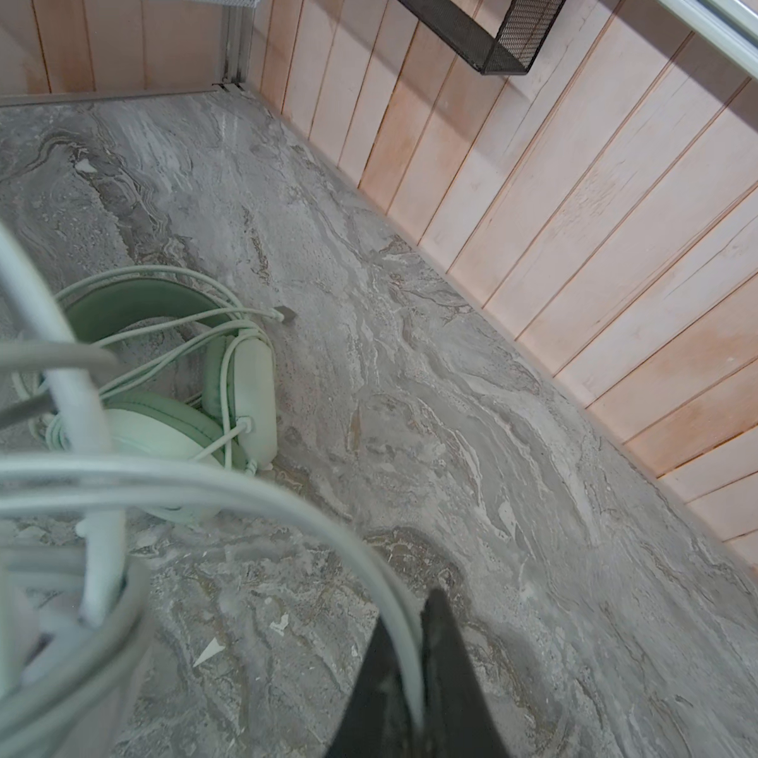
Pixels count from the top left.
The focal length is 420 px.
Find the left/right offset of the mint-green headset relative to the tips of the gripper. Measure in mm. -> Left 127 mm
how far ahead along the gripper direction is the mint-green headset
Measure in mm. -> 177 mm
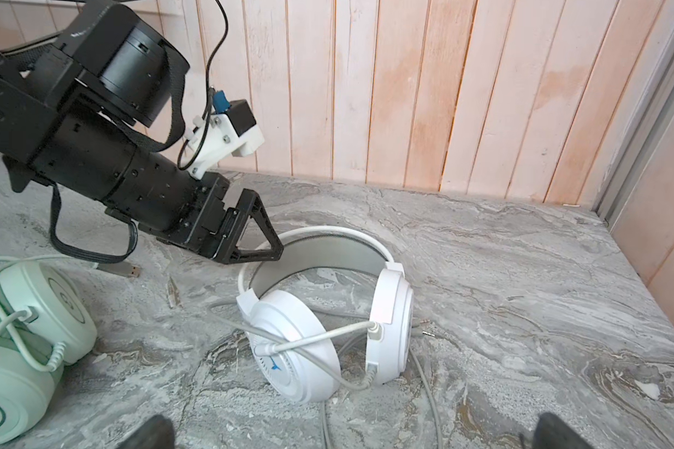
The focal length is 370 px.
Find the left/right offset of the white ear cup at (x=35, y=287) relative to the tips of the gripper. Measure in mm. -> Left 267 mm
how far ahead along the gripper direction is the white ear cup at (x=35, y=287)
Measure in mm. -> 200 mm
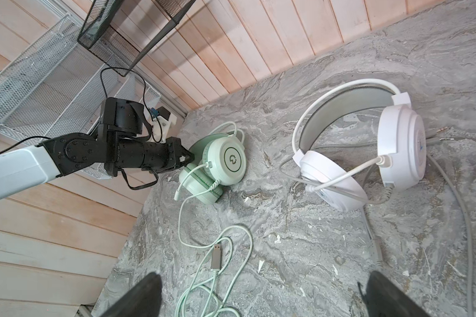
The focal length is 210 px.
Find the left/right offset of the white headset at (x=400, y=159) relative to the tips of the gripper. Measure in mm. -> Right 147 mm
how far ahead along the gripper direction is the white headset at (x=400, y=159)
Measure in mm. -> 134 mm
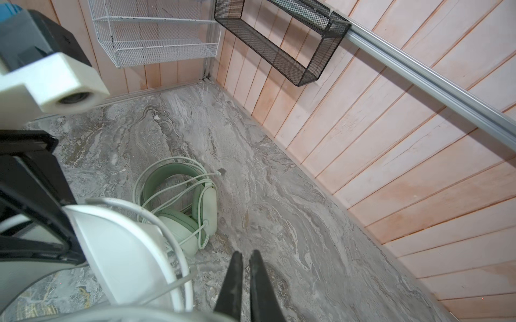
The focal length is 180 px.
Find the left/right offset of the mint-green headset relative to the tips of the gripper. Measure in mm. -> Left 94 mm
how far ahead along the gripper direction is the mint-green headset
Measure in mm. -> 181 mm
